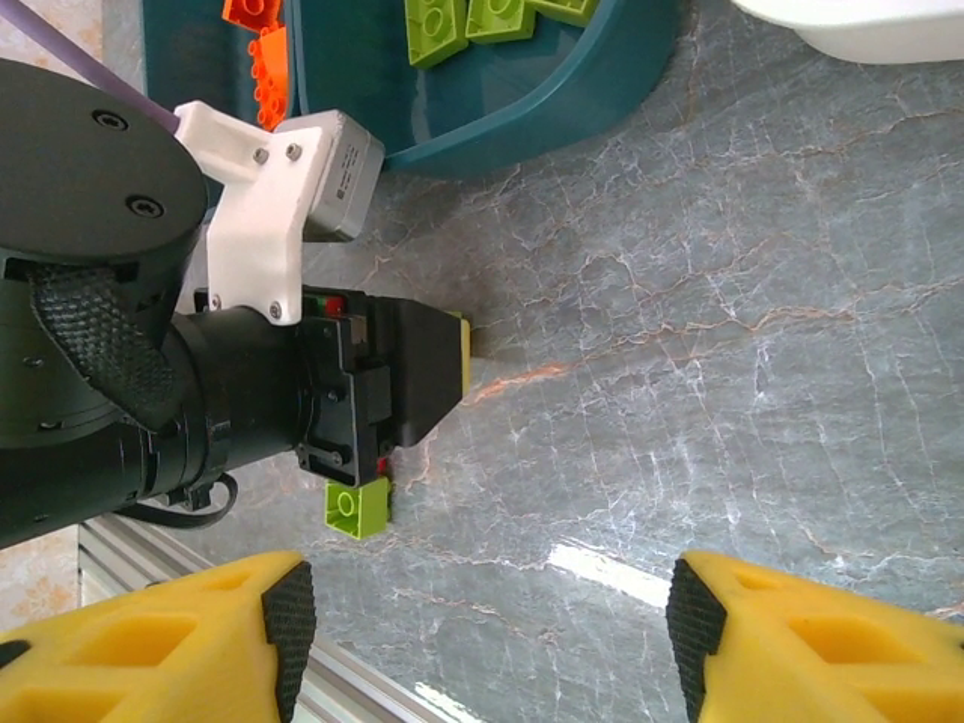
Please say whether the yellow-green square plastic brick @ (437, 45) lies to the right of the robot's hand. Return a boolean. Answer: False
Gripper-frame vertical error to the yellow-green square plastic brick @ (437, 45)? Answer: 0.084m up
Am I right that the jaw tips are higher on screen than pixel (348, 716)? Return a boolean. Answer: True
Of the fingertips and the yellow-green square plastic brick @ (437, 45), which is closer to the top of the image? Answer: The yellow-green square plastic brick @ (437, 45)
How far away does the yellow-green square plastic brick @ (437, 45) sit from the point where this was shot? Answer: 0.279m
